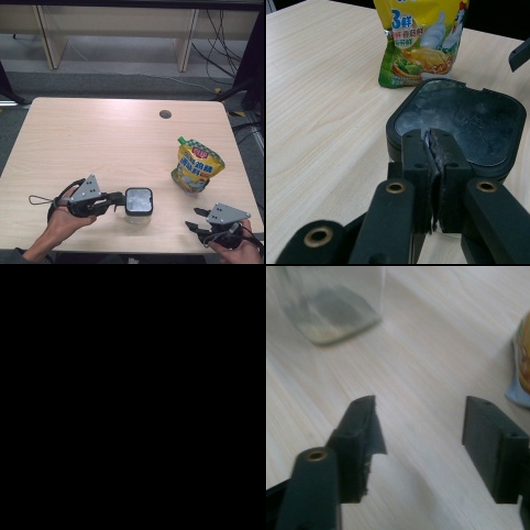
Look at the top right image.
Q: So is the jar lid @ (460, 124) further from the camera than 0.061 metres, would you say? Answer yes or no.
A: yes
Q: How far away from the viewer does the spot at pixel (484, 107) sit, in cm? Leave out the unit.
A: 14.6
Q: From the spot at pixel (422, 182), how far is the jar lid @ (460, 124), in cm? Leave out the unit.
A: 6.0
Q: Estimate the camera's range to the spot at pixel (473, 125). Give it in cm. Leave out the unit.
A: 13.3
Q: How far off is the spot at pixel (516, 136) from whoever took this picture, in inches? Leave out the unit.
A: 5.2
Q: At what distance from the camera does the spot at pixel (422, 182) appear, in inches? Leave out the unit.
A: 3.1
